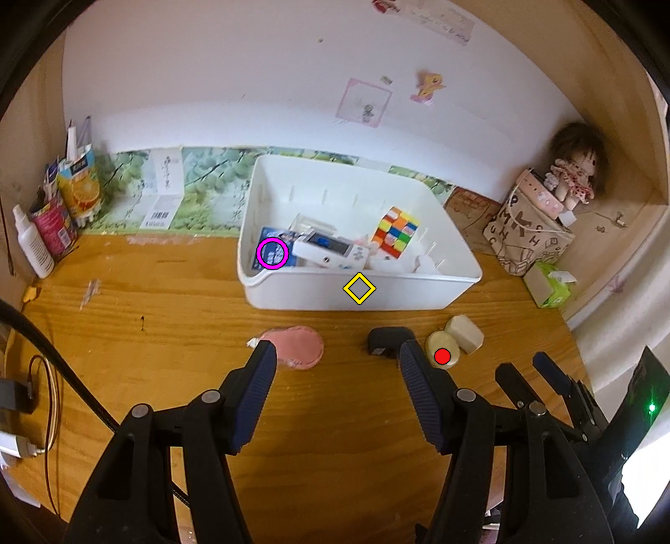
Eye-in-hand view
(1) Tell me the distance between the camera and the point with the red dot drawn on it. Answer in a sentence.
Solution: Relative to the camera, the point with the red dot drawn on it sits at a depth of 12 inches.
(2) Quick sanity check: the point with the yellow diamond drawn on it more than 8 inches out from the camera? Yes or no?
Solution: yes
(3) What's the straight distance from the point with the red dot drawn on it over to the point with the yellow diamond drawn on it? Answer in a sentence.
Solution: The distance separating the point with the red dot drawn on it and the point with the yellow diamond drawn on it is roughly 6 inches.
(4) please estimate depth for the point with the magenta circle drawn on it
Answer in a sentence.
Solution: The point with the magenta circle drawn on it is at a depth of 12 inches.
